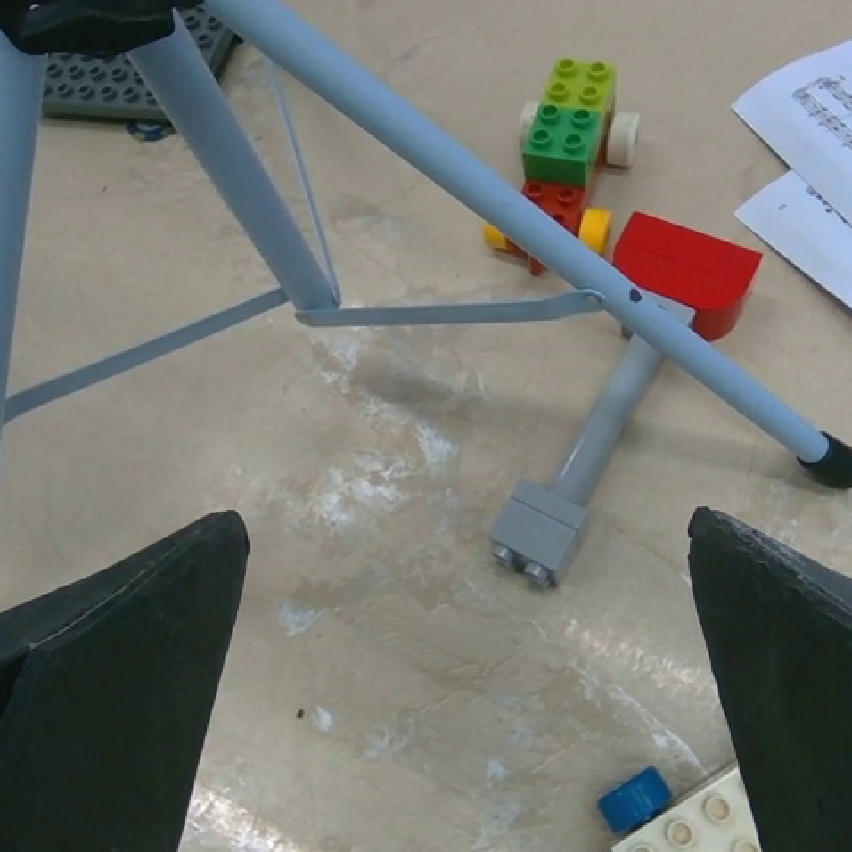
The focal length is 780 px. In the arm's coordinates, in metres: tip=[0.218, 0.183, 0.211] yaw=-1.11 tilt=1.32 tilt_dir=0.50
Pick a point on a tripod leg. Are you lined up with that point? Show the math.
Tripod leg: at (16, 72)
Going straight down, the gripper lands at: (544, 724)
Error right in the image ≈ -0.108 m
Error up in the image ≈ 0.127 m
Image right, in the arm's axes = (cos(yaw), sin(yaw)) = (cos(-1.11), sin(-1.11)) = (0.445, -0.896)
Image up, in the arm's axes = (-sin(yaw), cos(yaw)) = (0.896, 0.445)
Move = error right · image right + error up · image up = -0.108 · (0.445, -0.896) + 0.127 · (0.896, 0.445) = (0.066, 0.153) m
Goal = tip + move = (0.218, 0.183) + (0.066, 0.153) = (0.284, 0.336) m
Distance to move = √(0.066² + 0.153²) = 0.167 m
Lined up (within 0.02 m)? 0.167 ≥ 0.02, so no
